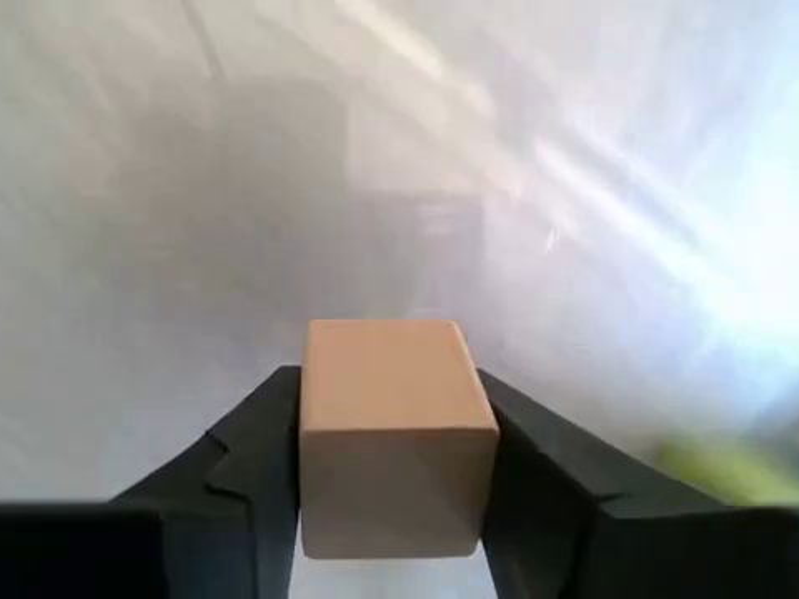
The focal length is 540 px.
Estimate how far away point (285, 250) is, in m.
0.141
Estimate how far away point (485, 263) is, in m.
0.145
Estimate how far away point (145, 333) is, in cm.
14.5
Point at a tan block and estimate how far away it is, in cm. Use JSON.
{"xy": [398, 426], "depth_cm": 7.9}
